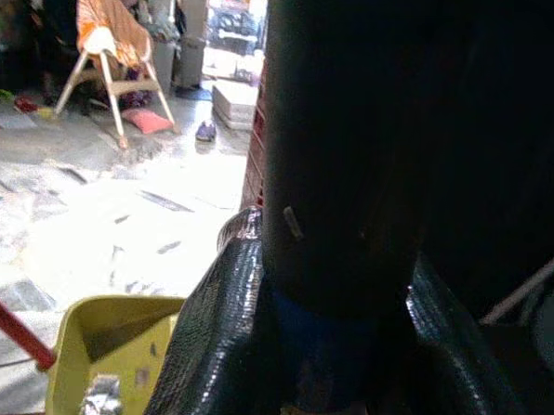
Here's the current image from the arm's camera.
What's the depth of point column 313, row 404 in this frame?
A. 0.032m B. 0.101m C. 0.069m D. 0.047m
C
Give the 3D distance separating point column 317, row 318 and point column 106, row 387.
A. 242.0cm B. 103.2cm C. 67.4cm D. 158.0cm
C
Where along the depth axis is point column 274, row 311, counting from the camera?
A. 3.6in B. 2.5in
B
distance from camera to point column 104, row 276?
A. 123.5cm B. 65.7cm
A
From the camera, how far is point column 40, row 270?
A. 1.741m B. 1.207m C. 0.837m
B
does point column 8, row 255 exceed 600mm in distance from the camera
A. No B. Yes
B
